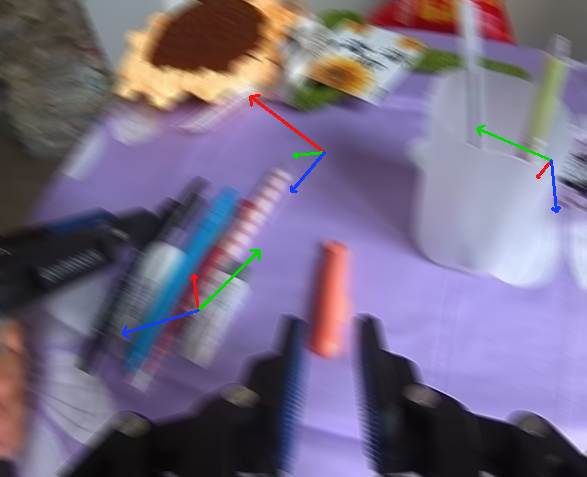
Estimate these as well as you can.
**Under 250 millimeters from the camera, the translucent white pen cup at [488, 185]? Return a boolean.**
True

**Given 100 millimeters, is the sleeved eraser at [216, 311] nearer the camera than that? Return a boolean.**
False

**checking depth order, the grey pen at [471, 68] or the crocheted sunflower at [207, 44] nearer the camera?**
grey pen

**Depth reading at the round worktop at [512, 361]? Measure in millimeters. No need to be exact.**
159

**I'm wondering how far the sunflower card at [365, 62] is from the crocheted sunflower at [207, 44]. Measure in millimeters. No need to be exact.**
147

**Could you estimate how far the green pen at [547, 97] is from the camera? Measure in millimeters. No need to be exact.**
130

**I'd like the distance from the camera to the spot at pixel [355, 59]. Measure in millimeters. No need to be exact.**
292

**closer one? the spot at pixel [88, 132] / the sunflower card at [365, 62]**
sunflower card at [365, 62]

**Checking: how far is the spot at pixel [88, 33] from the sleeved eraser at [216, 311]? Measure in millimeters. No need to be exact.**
939

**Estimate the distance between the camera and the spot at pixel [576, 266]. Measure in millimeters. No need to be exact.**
178

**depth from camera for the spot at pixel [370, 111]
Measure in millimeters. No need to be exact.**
286

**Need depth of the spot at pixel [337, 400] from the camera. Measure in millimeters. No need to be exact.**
168

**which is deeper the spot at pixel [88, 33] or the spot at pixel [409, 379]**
spot at pixel [88, 33]

